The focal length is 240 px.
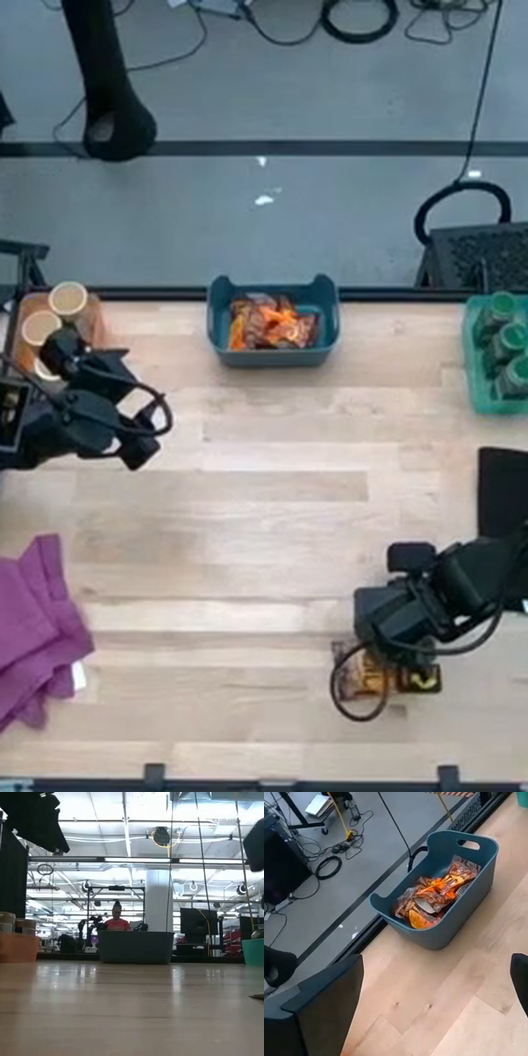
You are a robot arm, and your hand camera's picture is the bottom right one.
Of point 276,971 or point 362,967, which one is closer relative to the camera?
point 362,967

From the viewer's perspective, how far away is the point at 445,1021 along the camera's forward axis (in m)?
0.31

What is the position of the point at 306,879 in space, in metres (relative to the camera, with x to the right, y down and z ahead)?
(-0.886, -0.440, 2.424)

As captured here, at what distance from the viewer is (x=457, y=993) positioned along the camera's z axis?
0.33m

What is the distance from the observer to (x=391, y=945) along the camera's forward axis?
0.42 metres

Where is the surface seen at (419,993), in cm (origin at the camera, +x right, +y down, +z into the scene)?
(3.5, 10.3, 35.2)

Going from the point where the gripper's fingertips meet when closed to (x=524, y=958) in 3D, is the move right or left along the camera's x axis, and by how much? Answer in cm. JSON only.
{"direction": "right", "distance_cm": 3.5}

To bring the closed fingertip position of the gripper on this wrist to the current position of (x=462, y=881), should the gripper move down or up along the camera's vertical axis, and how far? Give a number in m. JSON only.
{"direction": "up", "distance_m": 0.090}

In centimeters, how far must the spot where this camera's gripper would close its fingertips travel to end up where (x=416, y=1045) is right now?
24.6

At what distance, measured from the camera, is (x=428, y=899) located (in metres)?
0.38

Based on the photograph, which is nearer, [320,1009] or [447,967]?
[320,1009]

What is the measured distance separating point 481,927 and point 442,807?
7.527 ft

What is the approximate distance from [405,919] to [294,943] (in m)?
1.69

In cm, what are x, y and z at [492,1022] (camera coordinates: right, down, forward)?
(12.2, 12.5, 29.1)

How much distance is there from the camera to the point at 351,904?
1.93 meters

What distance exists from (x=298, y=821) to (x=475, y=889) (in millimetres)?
3259

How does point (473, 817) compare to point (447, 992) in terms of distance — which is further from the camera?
point (473, 817)

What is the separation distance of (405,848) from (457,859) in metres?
1.80

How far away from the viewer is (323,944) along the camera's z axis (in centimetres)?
177.8

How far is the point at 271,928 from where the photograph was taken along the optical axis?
2.15 meters

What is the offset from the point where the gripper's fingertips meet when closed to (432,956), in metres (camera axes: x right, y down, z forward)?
(0.041, 0.031, 0.272)

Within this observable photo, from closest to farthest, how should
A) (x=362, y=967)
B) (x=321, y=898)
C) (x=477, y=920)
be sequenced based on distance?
1. (x=362, y=967)
2. (x=477, y=920)
3. (x=321, y=898)

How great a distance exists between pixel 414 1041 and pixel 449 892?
0.23m

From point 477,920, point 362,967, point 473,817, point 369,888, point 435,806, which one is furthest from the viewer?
point 435,806

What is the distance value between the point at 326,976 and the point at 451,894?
0.33 m

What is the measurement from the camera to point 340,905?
6.462 feet

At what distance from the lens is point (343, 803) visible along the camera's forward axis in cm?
305.1
